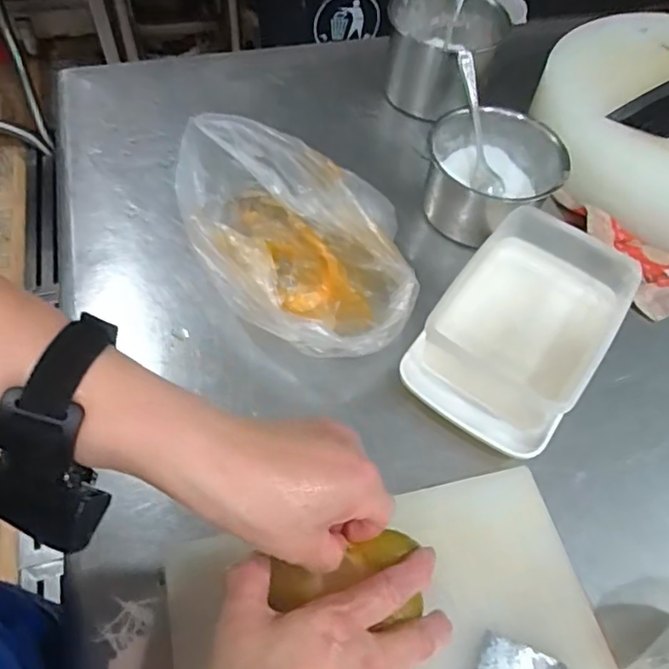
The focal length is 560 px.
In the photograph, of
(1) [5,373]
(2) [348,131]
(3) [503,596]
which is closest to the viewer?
(1) [5,373]

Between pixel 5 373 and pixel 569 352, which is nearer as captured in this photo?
pixel 5 373

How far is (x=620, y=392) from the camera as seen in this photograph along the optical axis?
488 millimetres

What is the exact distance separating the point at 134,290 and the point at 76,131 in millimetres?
257

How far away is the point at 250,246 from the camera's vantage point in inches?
19.27

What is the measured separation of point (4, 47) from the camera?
2.014 m

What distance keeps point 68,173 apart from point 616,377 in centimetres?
58.2

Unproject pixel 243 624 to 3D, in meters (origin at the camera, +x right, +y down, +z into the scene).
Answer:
(-0.044, 0.141, 0.271)

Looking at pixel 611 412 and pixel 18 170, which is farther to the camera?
pixel 18 170

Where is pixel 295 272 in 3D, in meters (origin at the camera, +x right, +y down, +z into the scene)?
(-0.037, -0.060, 0.539)

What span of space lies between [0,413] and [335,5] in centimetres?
152.6

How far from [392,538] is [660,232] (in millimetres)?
460

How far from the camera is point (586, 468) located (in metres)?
0.450

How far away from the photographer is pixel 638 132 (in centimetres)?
59.7

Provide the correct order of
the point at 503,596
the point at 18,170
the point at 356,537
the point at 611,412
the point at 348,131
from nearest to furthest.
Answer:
the point at 356,537 → the point at 503,596 → the point at 611,412 → the point at 348,131 → the point at 18,170

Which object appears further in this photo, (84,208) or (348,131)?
(348,131)

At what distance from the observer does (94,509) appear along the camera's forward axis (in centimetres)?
29.4

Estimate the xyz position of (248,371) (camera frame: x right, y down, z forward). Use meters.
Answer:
(-0.078, 0.034, 0.505)

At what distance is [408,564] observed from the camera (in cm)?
31.6

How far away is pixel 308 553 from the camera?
0.918ft

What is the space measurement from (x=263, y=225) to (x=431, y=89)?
0.281 metres

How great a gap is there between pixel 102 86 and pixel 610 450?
26.99 inches

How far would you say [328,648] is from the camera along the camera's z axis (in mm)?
267
